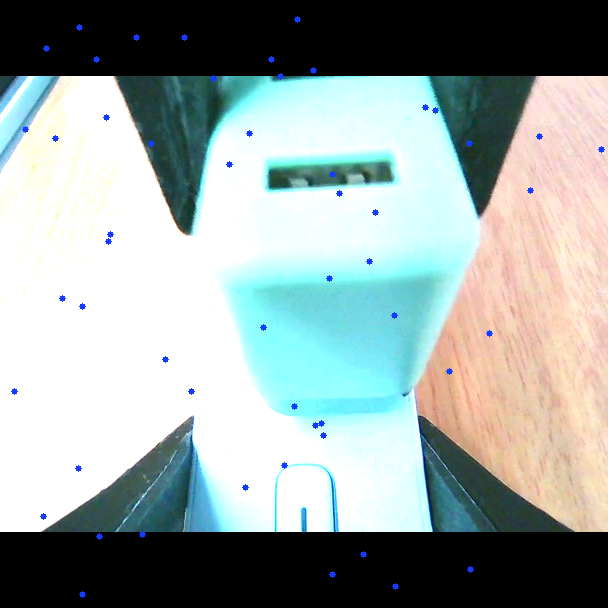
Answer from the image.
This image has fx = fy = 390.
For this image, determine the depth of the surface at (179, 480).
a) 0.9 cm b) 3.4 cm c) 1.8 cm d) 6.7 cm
d
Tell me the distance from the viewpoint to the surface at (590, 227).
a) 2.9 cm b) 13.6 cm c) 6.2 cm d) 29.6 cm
b
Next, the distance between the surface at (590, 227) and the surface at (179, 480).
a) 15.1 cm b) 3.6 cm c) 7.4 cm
a
